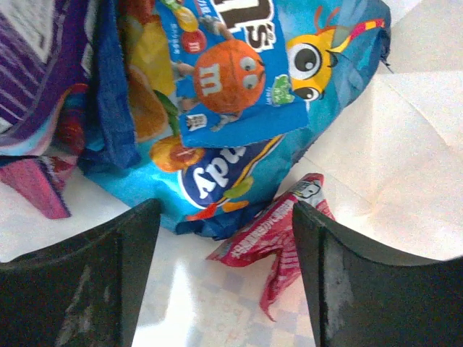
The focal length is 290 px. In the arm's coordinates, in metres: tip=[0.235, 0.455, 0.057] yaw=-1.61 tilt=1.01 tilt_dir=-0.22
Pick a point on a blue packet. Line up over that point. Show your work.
Blue packet: pixel (239, 108)
Spot straight below the gripper: (228, 203)
Offset right in the picture ~ -0.002 m
Offset up in the picture ~ 0.043 m
Picture right, in the arm's axes = (cos(yaw), sin(yaw)) = (cos(-1.61), sin(-1.61)) = (-0.039, -0.999)
Picture up, in the arm's axes = (-sin(yaw), cos(yaw)) = (0.999, -0.039)
Move = offset right * picture right + offset up * picture up = -0.002 * (-0.039, -0.999) + 0.043 * (0.999, -0.039) = (0.043, 0.000) m
Goal = tip + move = (0.235, 0.455) + (0.043, 0.000) = (0.278, 0.455) m
Length of the move = sqrt(0.043**2 + 0.000**2) = 0.043 m
Already lined up (within 0.02 m)? 0.043 >= 0.02, so no
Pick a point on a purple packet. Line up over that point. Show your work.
Purple packet: pixel (32, 65)
Spot straight below the gripper: (228, 203)
Offset right in the picture ~ -0.077 m
Offset up in the picture ~ 0.043 m
Picture right, in the arm's axes = (cos(yaw), sin(yaw)) = (cos(-1.61), sin(-1.61)) = (-0.039, -0.999)
Picture up, in the arm's axes = (-sin(yaw), cos(yaw)) = (0.999, -0.039)
Move = offset right * picture right + offset up * picture up = -0.077 * (-0.039, -0.999) + 0.043 * (0.999, -0.039) = (0.046, 0.075) m
Goal = tip + move = (0.235, 0.455) + (0.046, 0.075) = (0.281, 0.530) m
Length of the move = sqrt(0.046**2 + 0.075**2) = 0.088 m
Already lined up (within 0.02 m)? 0.088 >= 0.02, so no
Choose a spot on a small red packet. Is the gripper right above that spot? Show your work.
Small red packet: pixel (286, 221)
Spot straight below the gripper: (228, 203)
Offset right in the picture ~ 0.034 m
Offset up in the picture ~ -0.011 m
Picture right, in the arm's axes = (cos(yaw), sin(yaw)) = (cos(-1.61), sin(-1.61)) = (-0.039, -0.999)
Picture up, in the arm's axes = (-sin(yaw), cos(yaw)) = (0.999, -0.039)
Move = offset right * picture right + offset up * picture up = 0.034 * (-0.039, -0.999) + (-0.011) * (0.999, -0.039) = (-0.012, -0.034) m
Goal = tip + move = (0.235, 0.455) + (-0.012, -0.034) = (0.223, 0.421) m
Length of the move = sqrt((-0.012)**2 + (-0.034)**2) = 0.036 m
Lined up (within 0.02 m)? 0.036 >= 0.02, so no
